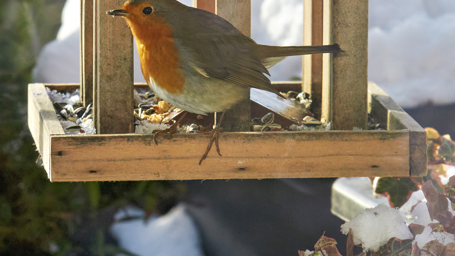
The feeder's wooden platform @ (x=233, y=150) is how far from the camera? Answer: Around 424mm
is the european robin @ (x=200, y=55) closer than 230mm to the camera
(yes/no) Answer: No
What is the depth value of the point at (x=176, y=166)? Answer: Around 422mm
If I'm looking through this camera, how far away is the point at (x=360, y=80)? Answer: Around 458mm
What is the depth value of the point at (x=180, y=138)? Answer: Around 422mm
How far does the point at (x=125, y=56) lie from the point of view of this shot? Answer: Around 442mm
